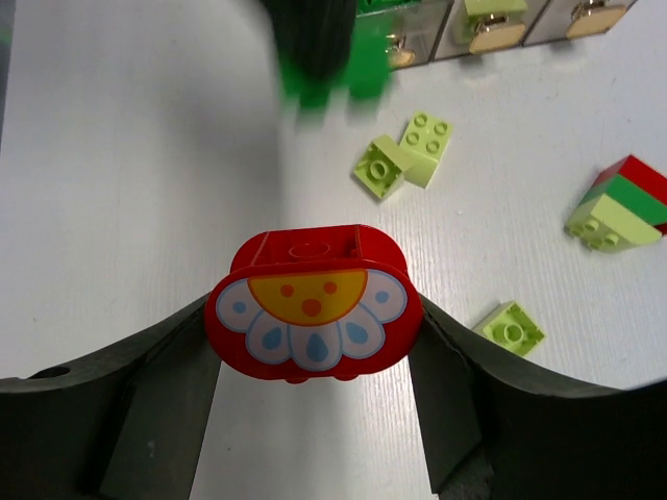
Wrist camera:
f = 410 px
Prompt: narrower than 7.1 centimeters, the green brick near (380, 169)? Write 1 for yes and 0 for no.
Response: 1

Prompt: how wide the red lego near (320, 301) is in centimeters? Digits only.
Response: 6.1

